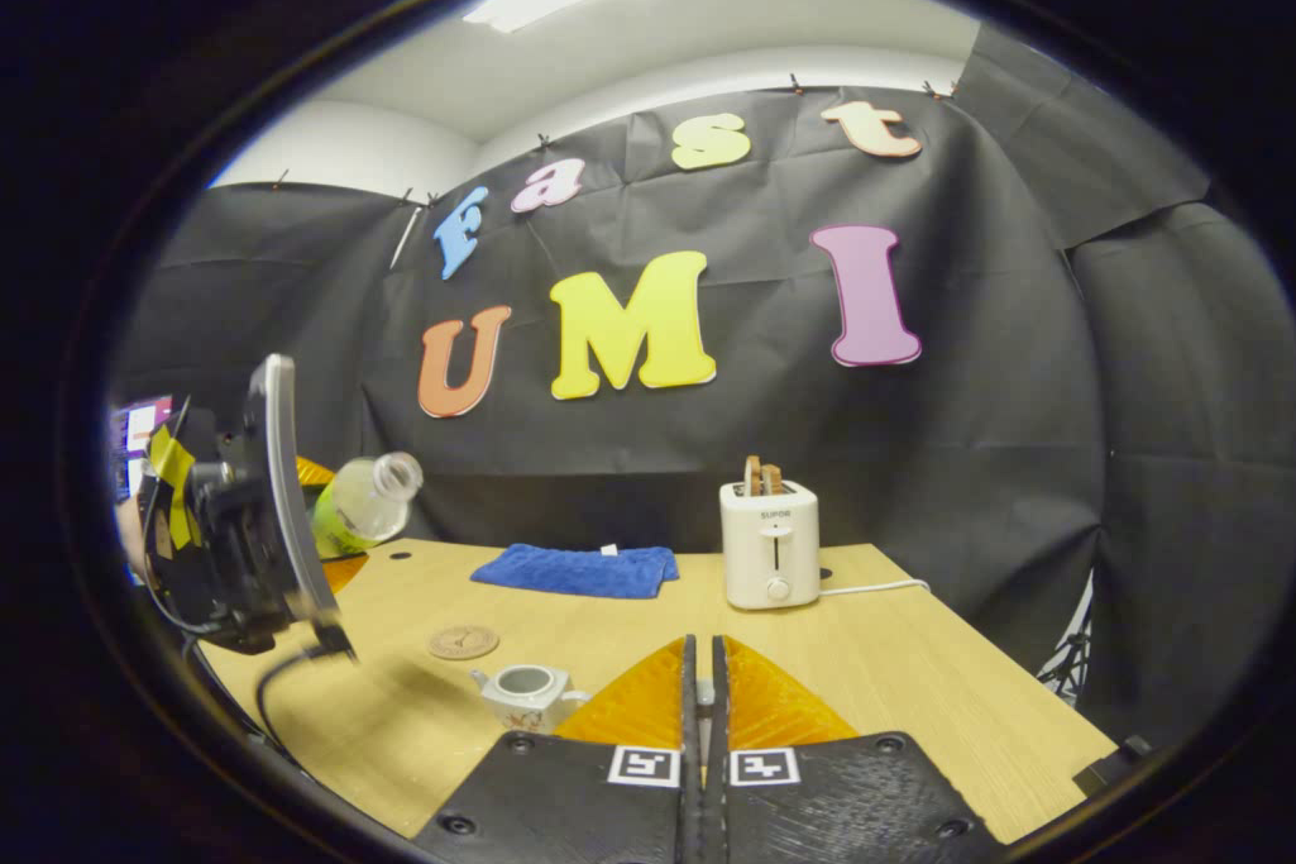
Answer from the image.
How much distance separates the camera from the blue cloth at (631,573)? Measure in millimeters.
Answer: 673 mm
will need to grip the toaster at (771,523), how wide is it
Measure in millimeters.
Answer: 119 mm
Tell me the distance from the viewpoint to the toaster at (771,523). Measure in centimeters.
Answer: 49.1 cm
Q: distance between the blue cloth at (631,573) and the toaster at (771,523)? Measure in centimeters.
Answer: 29.3 cm
